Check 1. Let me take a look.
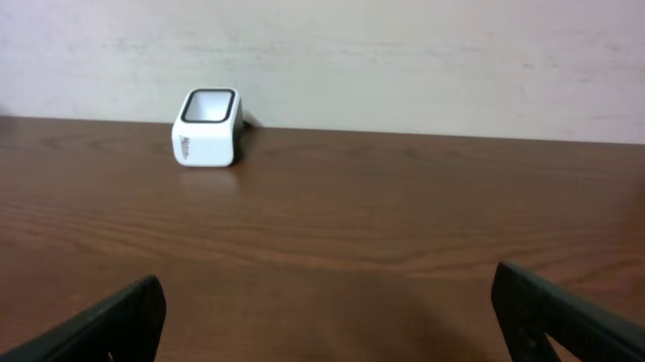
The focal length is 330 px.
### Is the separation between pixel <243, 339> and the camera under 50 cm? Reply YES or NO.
YES

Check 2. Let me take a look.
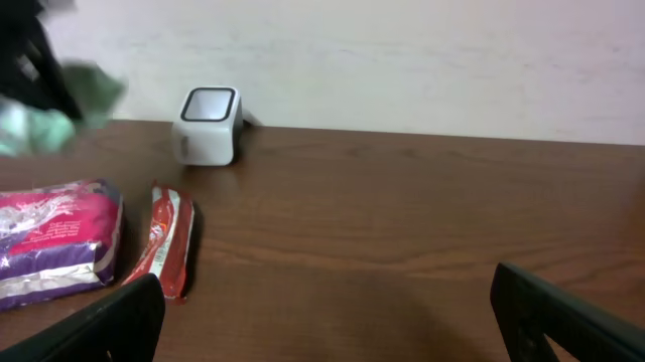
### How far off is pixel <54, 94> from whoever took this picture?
25.7 cm

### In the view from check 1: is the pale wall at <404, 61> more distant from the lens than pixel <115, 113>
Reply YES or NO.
NO

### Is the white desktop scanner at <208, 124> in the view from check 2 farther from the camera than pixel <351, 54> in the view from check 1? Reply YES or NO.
NO

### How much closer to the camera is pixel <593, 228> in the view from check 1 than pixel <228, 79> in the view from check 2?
20.6 cm

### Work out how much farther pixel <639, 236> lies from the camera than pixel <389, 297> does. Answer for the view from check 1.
7.3 cm

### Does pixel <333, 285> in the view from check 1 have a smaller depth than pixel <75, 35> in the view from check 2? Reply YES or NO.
YES

